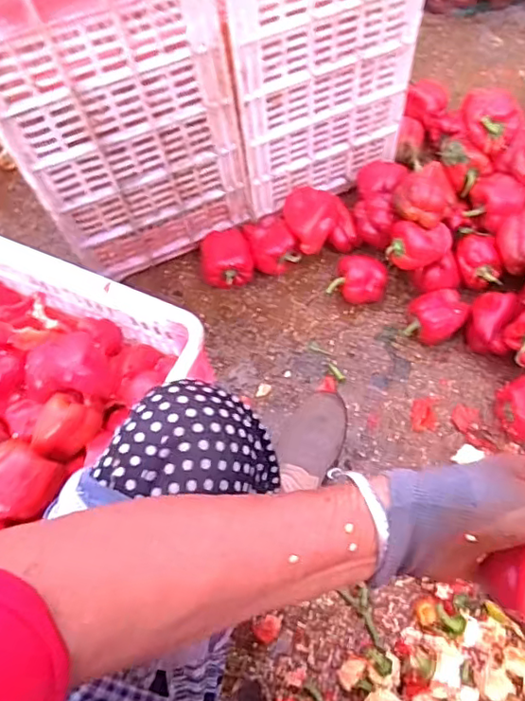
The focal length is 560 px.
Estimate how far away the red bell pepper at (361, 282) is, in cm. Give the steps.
Opposite edges: (328, 285), (387, 285)
Real size ≈ 10.0 cm
Size in the image = 387 - 328 = 59 px
Distance from the camera = focal length * real size / size in the image = 560 * 10.0 / 59 = 94.9 cm
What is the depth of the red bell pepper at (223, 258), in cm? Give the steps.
Opposite edges: (226, 229), (226, 288)
Real size ≈ 10.2 cm
Size in the image = 288 - 229 = 59 px
Distance from the camera = focal length * real size / size in the image = 560 * 10.2 / 59 = 96.8 cm
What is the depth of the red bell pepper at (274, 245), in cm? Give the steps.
Opposite edges: (262, 218), (282, 273)
Real size ≈ 10.1 cm
Size in the image = sqrt((282 - 262)^2 + (273 - 218)^2) = 59 px
Distance from the camera = focal length * real size / size in the image = 560 * 10.1 / 59 = 95.9 cm
